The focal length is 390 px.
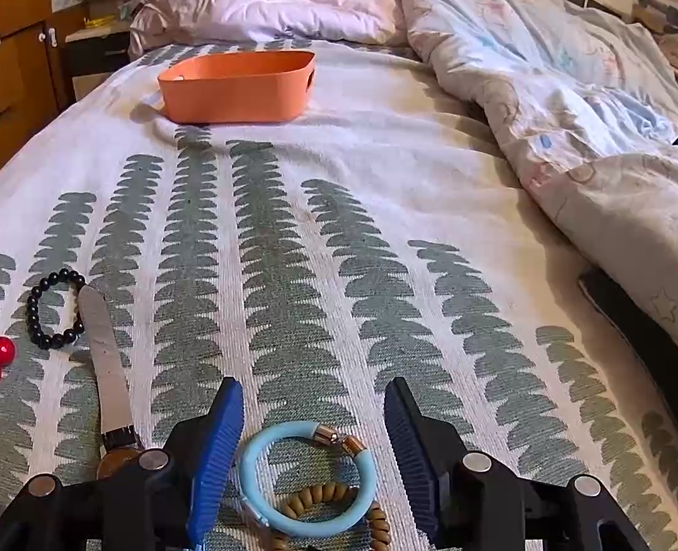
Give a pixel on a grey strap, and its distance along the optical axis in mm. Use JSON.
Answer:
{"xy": [106, 359], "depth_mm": 200}

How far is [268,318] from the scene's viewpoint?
232 millimetres

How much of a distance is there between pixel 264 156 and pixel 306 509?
32.7cm

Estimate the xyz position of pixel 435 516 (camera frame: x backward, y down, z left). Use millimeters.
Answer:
(-66, 48, -20)

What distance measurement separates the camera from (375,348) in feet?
0.73

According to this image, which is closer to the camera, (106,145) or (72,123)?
(106,145)

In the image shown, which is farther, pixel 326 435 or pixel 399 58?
pixel 399 58

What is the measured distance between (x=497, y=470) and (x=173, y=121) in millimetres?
524

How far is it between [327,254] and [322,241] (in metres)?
0.02

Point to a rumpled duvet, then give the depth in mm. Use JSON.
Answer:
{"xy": [601, 138], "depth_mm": 402}

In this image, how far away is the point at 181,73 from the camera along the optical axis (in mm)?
487

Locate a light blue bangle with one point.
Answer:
(308,478)

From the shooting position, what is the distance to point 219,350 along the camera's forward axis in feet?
0.72

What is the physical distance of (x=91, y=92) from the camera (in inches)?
23.02

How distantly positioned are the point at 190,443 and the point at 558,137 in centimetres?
48.6

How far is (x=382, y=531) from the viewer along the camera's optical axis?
0.15 metres

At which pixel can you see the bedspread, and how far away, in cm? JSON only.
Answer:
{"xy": [349, 239], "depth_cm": 28.8}

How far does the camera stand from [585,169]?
331 millimetres

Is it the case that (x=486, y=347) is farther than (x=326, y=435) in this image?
Yes

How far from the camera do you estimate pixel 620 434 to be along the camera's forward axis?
0.658ft

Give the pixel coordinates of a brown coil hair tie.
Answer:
(333,548)

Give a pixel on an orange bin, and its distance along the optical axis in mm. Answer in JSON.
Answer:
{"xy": [239, 87], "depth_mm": 412}

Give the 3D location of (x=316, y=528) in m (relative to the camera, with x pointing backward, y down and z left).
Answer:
(-0.144, 0.109, 0.008)
